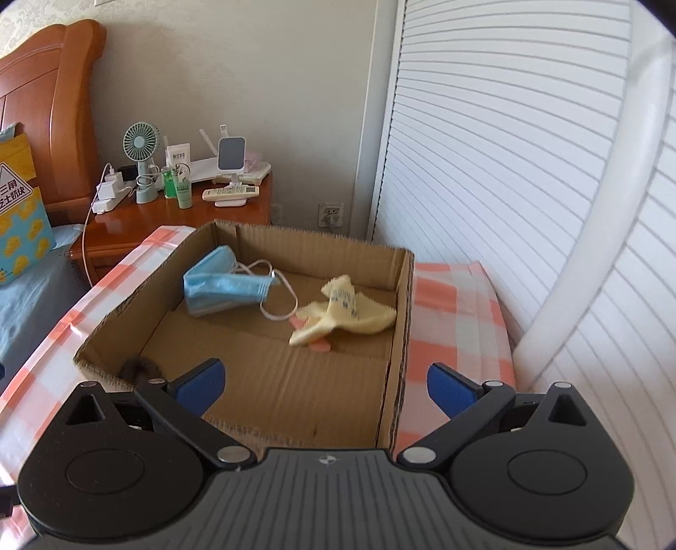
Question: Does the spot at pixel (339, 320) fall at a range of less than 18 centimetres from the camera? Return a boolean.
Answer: false

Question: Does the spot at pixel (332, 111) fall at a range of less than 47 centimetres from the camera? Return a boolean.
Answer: false

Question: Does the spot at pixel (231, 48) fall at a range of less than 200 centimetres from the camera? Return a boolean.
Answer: true

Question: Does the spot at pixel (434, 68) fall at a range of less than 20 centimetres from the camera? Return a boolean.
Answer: false

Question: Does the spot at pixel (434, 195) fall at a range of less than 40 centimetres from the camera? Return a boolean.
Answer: false

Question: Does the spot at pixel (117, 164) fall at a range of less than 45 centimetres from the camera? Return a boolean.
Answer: false

